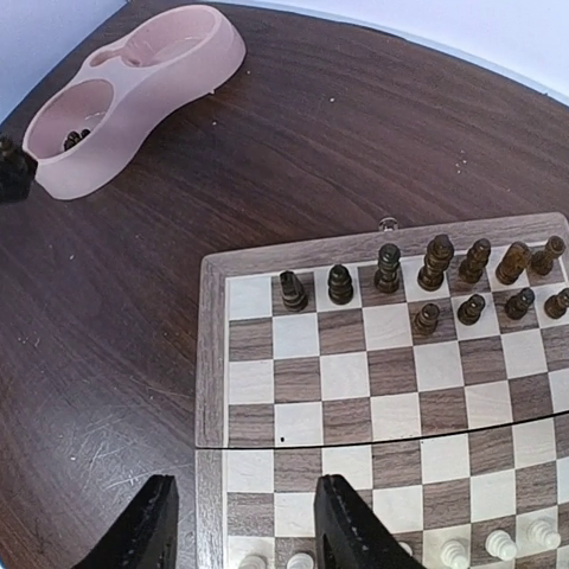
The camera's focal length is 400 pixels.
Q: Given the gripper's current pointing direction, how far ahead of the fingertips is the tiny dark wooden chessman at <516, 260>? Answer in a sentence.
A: For the fingertips to be even with the tiny dark wooden chessman at <516, 260>, the arm must advance 0.134 metres.
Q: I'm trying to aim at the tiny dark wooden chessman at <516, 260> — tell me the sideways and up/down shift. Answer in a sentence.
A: The alignment correction needed for the tiny dark wooden chessman at <516, 260> in the gripper's own frame is 0.169 metres right and 0.015 metres up.
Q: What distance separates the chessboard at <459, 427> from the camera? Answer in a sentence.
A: The chessboard at <459, 427> has a depth from the camera of 0.210 metres.
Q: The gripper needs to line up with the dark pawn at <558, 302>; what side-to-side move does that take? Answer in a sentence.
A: With respect to the gripper tips, the lateral displacement of the dark pawn at <558, 302> is 0.201 metres right.
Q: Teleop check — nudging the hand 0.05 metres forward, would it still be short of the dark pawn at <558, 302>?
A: Yes
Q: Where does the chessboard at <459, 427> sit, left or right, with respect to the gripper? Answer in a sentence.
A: To reach the chessboard at <459, 427>, the hand has to go right.
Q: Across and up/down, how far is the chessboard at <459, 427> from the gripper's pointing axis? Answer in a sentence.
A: The sideways and vertical offset from the gripper's axis to the chessboard at <459, 427> is 0.132 metres right and 0.079 metres down.
